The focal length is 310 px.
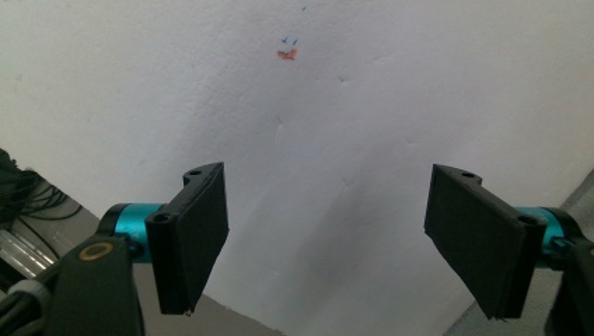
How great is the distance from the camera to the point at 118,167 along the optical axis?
7.11 inches

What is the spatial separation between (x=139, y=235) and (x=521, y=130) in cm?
16.6

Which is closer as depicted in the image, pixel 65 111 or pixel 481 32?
pixel 481 32

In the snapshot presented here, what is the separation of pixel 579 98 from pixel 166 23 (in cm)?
20.9

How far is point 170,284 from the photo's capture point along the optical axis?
7.1 centimetres

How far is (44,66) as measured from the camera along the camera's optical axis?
18.0 centimetres

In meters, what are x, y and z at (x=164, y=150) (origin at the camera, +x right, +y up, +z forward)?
(-0.076, 0.010, 0.175)

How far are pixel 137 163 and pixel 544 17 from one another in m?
0.220

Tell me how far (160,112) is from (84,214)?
1125 millimetres

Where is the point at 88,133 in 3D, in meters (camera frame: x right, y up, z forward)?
(-0.125, 0.021, 0.181)

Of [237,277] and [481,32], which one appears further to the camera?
[237,277]

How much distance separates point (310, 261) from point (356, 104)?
89 millimetres

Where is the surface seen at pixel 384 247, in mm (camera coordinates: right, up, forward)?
(47, -42, 162)

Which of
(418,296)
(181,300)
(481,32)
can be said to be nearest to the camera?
(181,300)

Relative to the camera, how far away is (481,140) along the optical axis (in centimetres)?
14.8

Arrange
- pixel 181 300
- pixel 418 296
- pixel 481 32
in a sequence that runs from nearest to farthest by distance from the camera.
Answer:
1. pixel 181 300
2. pixel 481 32
3. pixel 418 296

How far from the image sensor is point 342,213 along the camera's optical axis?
16.3 cm

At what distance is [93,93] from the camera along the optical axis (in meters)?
0.177

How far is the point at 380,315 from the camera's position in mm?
167

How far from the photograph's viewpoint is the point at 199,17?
6.36 inches

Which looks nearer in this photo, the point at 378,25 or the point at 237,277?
the point at 378,25

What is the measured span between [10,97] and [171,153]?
111mm

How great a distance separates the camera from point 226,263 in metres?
0.177
